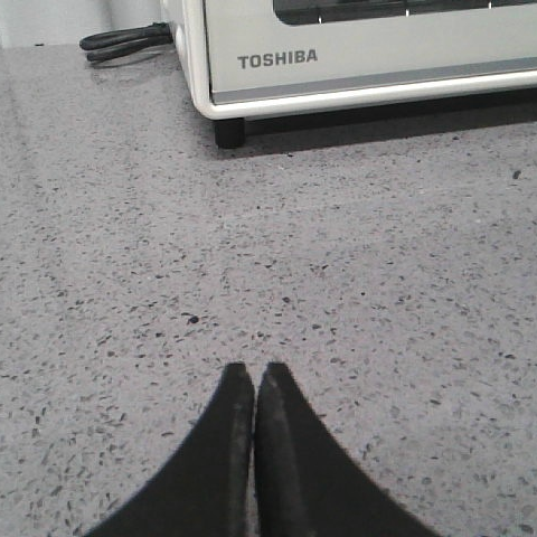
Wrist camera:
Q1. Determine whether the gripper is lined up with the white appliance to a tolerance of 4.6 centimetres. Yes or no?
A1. No.

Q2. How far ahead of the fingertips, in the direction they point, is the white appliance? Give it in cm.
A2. 20.0 centimetres.

